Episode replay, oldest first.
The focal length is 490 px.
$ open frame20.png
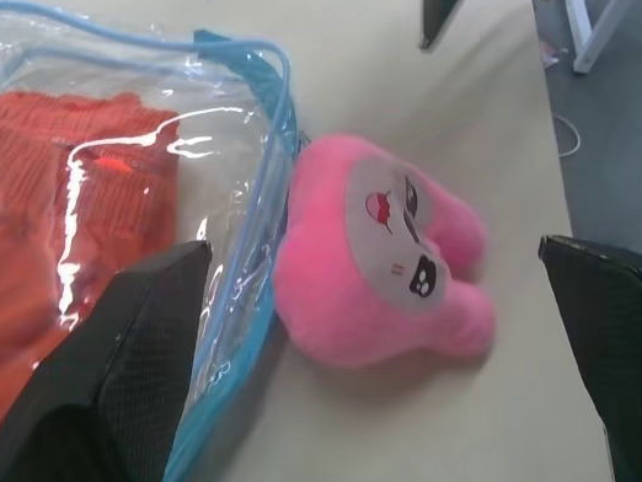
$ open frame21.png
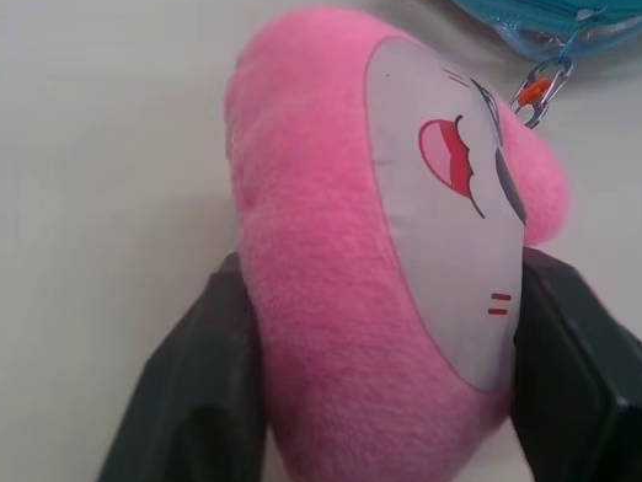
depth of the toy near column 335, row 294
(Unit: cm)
around 6.4 cm

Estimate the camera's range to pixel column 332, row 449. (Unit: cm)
around 6.5 cm

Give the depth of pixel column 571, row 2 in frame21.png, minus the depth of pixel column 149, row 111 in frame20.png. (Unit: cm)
-8.2 cm

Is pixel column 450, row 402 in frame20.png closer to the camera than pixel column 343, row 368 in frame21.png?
no

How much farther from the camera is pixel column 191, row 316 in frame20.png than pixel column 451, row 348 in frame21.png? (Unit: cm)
2.4 cm

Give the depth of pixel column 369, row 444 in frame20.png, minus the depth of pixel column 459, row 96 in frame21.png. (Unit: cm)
8.8 cm

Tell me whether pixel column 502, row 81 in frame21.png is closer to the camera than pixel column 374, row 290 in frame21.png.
no

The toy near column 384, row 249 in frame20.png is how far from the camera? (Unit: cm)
around 15.2 cm

